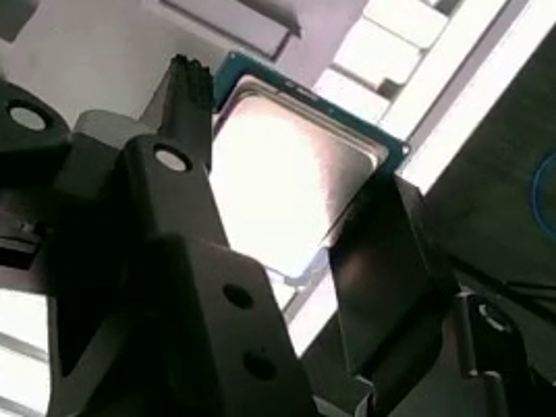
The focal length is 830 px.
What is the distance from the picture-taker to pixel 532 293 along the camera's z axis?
1426mm

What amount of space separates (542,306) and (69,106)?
1.235 metres

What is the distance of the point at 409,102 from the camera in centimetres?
33.8

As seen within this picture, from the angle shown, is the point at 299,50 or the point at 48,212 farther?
the point at 299,50

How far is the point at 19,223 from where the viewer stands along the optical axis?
10.6 cm

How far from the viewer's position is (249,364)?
8.3cm

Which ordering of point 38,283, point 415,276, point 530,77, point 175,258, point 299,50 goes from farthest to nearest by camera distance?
point 530,77, point 299,50, point 415,276, point 38,283, point 175,258

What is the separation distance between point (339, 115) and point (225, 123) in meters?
0.021

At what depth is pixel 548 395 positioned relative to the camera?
10.9cm

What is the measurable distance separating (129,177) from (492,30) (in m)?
0.249

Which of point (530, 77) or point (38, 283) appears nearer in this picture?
point (38, 283)

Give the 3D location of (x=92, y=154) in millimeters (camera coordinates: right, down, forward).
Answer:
(-27, -8, 116)

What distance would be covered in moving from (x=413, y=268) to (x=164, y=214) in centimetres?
5.1

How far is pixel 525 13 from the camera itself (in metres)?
0.318

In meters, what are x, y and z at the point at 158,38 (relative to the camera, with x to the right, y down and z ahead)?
(-0.046, -0.065, 0.313)

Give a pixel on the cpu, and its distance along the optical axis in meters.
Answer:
[291, 167], 0.152 meters

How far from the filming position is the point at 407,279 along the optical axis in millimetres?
136

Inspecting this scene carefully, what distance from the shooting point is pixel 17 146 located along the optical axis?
10.1 centimetres
